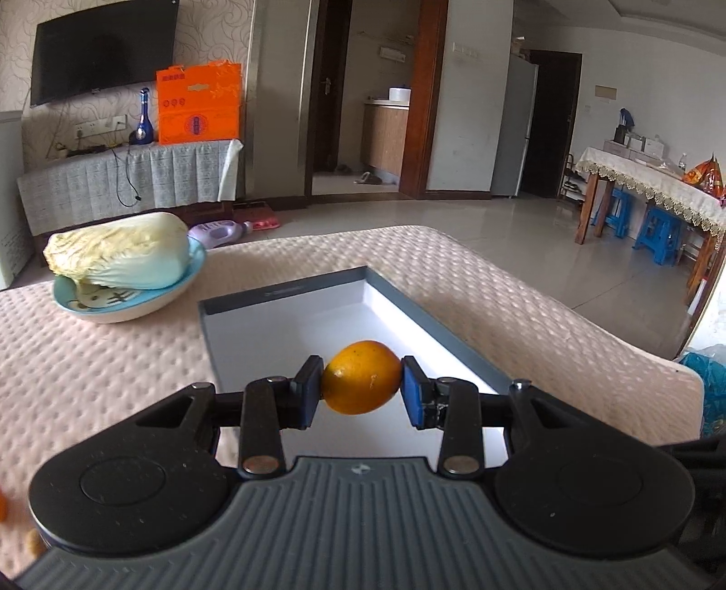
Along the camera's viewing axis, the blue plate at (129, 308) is 27.4 cm out.
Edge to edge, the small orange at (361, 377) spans 3.6 cm.
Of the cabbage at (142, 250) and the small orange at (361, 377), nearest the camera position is the small orange.
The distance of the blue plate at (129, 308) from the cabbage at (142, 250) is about 6.5 cm.
